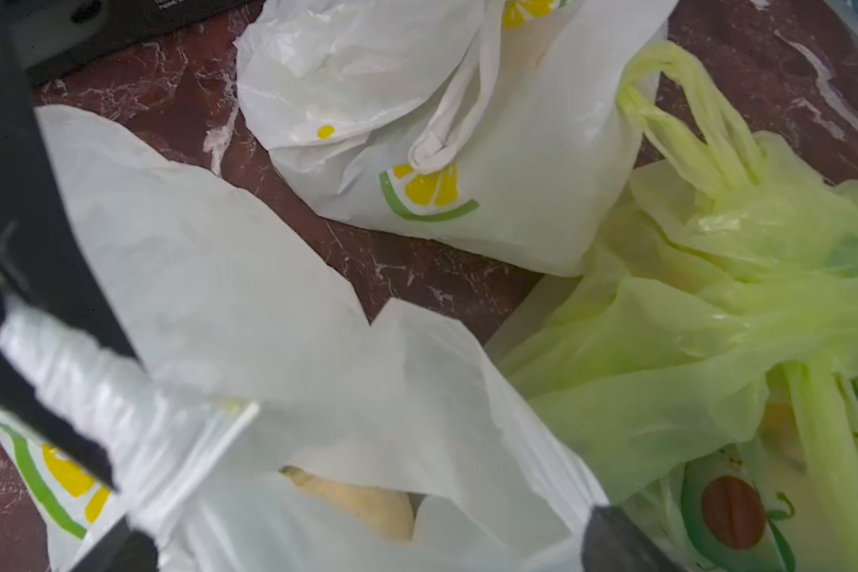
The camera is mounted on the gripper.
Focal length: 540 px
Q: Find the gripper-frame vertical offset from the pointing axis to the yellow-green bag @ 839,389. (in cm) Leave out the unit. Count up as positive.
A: -4.7
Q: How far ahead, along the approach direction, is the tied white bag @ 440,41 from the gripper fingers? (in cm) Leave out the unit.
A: 24.8
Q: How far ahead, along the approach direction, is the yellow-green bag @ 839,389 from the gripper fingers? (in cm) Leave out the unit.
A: 8.7
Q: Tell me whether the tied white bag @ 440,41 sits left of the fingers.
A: No.
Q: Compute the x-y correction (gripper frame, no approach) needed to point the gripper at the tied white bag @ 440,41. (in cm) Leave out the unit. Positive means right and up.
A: [+3.8, +4.1]
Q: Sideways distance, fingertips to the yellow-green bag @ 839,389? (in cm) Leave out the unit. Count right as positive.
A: +16.8
